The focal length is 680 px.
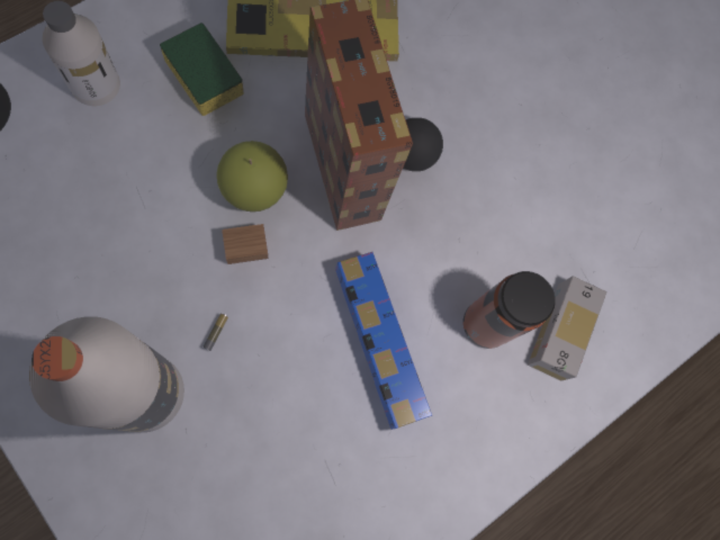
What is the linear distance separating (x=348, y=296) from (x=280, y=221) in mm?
132

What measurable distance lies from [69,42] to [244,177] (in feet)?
0.775

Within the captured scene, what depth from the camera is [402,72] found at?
91.1 cm

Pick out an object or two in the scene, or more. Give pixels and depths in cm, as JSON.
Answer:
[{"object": "bottle", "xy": [79, 55], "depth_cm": 75.5}, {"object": "box", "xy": [567, 329], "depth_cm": 79.4}, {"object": "jar", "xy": [510, 309], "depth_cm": 68.1}]

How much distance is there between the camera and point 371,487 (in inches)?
30.41

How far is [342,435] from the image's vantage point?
2.571 feet

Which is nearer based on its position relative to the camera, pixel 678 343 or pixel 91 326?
pixel 91 326

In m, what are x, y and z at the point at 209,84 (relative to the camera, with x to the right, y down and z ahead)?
(-0.184, -0.227, 0.838)

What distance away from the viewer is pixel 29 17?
163.4cm

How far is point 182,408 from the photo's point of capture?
0.773m

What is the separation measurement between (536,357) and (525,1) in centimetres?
50.5

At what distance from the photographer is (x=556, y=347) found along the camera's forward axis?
78.7cm

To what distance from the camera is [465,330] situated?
820 mm

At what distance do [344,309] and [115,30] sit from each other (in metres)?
0.470

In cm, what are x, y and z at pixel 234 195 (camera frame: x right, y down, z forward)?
(-14.4, -8.6, 78.2)

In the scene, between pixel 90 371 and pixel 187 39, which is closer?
pixel 90 371

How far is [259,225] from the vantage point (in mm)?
812

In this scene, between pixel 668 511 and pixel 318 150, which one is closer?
pixel 318 150
